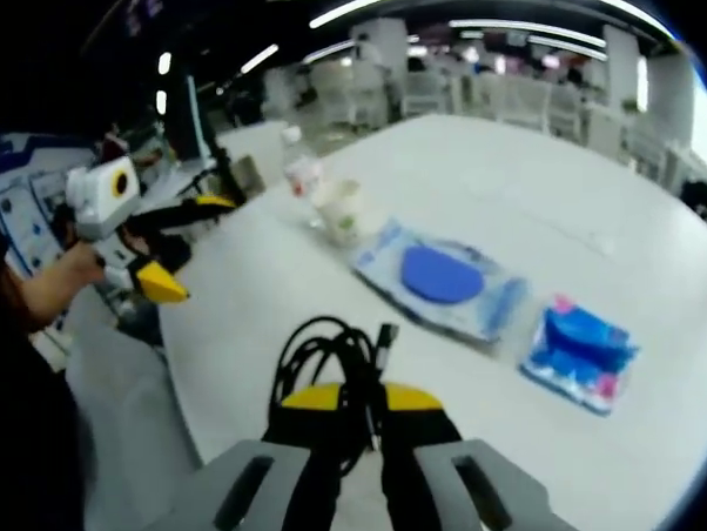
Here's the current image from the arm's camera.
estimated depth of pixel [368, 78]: 2.51 metres
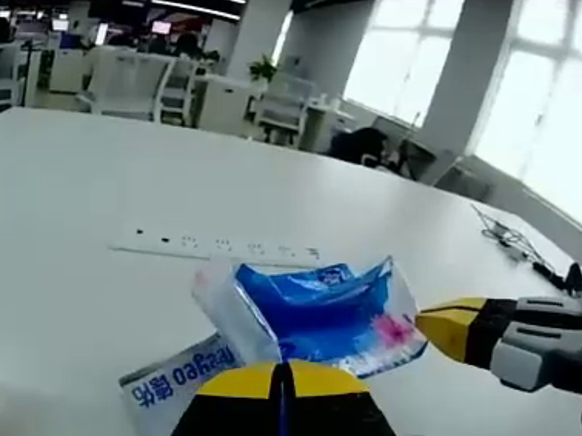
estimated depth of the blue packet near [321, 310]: 0.17 metres
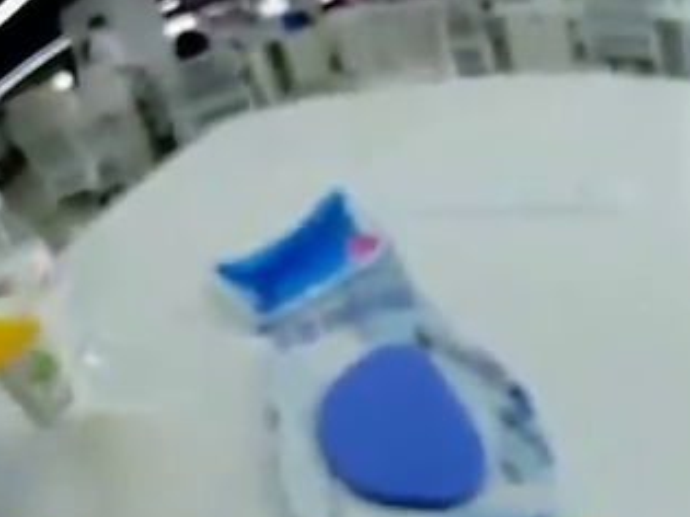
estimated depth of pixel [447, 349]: 0.26 metres
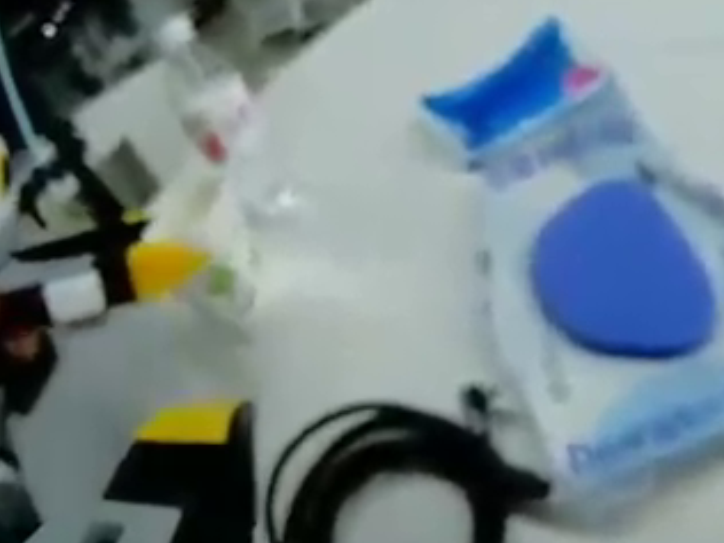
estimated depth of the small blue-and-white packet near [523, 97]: 0.32 metres
